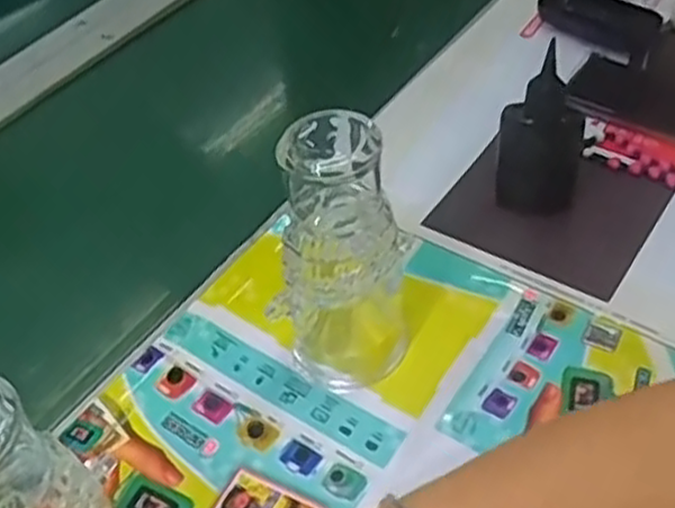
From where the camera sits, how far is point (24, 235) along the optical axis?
89.5cm

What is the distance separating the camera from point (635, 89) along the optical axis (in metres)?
0.73

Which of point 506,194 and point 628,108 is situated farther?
point 628,108

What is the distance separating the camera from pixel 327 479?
474 millimetres

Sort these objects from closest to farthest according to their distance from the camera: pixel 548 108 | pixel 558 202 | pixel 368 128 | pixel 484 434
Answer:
pixel 368 128 → pixel 484 434 → pixel 548 108 → pixel 558 202

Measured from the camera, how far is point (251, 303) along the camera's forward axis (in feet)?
1.86

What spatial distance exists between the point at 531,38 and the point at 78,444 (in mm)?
541

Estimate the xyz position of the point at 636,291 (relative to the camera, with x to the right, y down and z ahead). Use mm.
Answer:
(195, 24, 527)

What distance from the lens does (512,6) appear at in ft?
2.50

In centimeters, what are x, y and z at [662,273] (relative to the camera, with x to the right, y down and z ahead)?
(22.1, 1.3, 55.0)

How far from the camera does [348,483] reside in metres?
0.47

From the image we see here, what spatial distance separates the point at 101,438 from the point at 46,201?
45.4cm

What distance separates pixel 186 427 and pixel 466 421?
173mm

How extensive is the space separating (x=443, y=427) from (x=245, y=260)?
0.652 ft

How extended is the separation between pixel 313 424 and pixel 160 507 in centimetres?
10.2

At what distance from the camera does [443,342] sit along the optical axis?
543 millimetres

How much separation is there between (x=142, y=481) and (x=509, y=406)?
8.91 inches

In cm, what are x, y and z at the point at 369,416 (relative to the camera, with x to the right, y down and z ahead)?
(2.0, 10.0, 49.8)

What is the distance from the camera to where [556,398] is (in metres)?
0.50

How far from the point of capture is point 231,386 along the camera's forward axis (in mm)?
523

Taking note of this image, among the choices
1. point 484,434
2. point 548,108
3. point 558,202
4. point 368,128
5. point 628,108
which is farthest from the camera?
point 628,108

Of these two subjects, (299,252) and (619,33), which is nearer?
(299,252)

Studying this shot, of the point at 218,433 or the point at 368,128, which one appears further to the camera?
the point at 218,433
